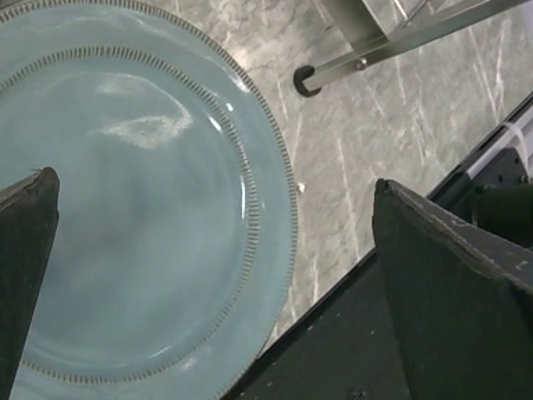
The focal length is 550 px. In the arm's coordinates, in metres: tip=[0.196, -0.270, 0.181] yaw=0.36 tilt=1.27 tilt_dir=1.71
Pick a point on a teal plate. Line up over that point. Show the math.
Teal plate: at (114, 190)
Where the gripper would land: (35, 238)
Error right in the picture ≈ 0.031 m
Error up in the picture ≈ 0.026 m
Picture right, in the arm's axes = (cos(yaw), sin(yaw)) = (cos(0.36), sin(0.36)) = (0.936, 0.352)
Picture up, in the arm's axes = (-sin(yaw), cos(yaw)) = (-0.352, 0.936)
Move = error right × picture right + error up × picture up = 0.031 × (0.936, 0.352) + 0.026 × (-0.352, 0.936) = (0.020, 0.035) m
New position = tip + move = (0.196, -0.270) + (0.020, 0.035) = (0.216, -0.235) m
Length of the move = √(0.020² + 0.035²) = 0.040 m
Lined up before the move (within 0.02 m)? 0.040 ≥ 0.02, so no
